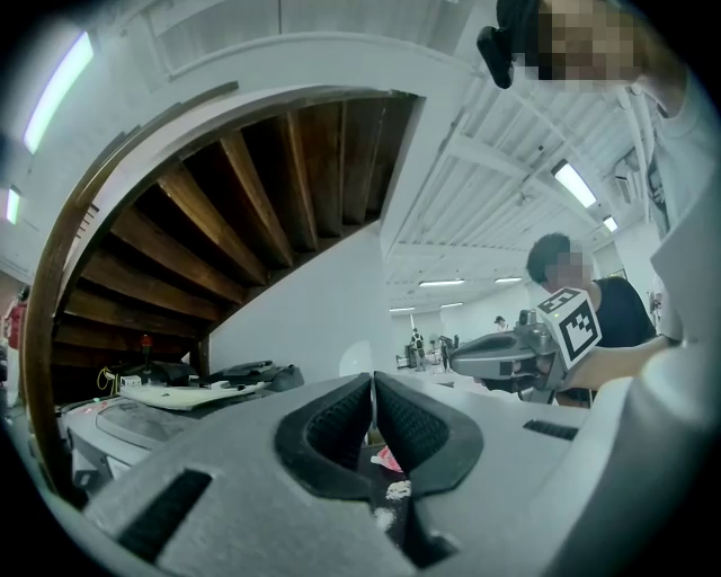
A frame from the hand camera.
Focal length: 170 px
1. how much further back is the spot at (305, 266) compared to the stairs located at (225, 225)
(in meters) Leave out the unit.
0.76
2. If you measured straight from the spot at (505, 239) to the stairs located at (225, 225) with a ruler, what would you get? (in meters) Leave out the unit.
3.81
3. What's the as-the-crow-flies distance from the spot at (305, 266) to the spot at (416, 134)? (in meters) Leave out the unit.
1.35
